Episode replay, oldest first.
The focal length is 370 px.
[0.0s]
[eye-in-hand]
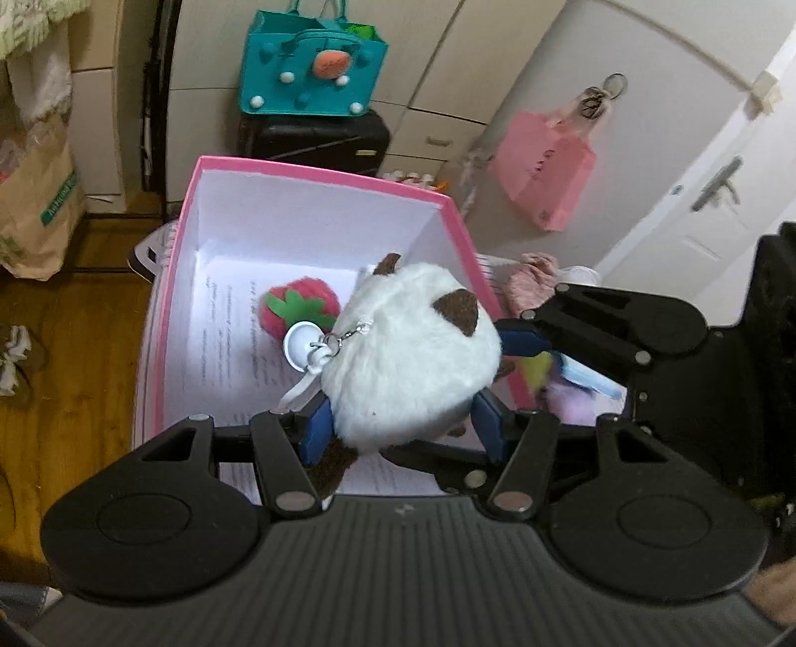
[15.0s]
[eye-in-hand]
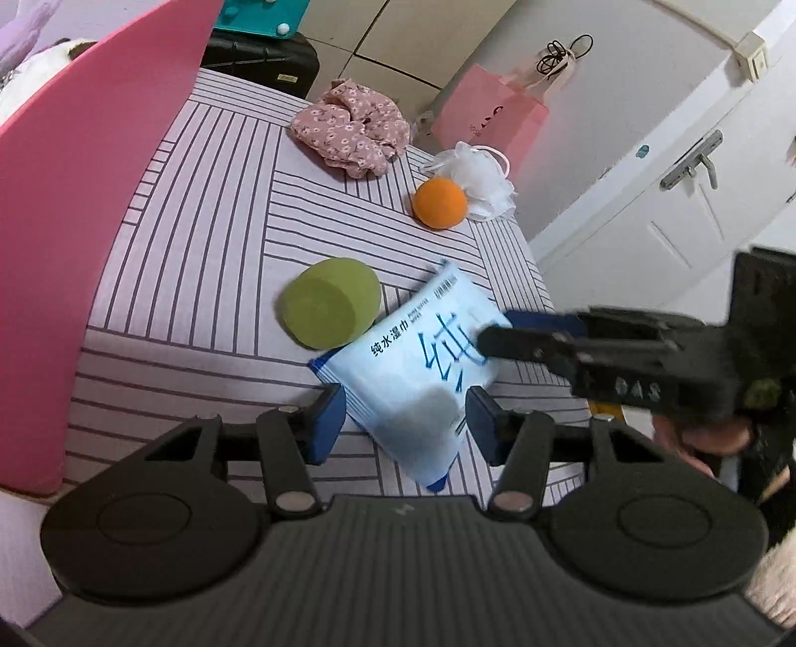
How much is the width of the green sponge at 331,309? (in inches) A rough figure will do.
Approximately 2 inches

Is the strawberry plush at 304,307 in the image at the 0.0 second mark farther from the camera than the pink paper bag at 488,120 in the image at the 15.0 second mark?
No

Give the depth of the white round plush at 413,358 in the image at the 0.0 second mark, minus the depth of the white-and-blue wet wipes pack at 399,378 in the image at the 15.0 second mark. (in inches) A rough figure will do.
-2 inches

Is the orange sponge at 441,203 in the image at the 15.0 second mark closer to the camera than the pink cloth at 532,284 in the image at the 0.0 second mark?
Yes

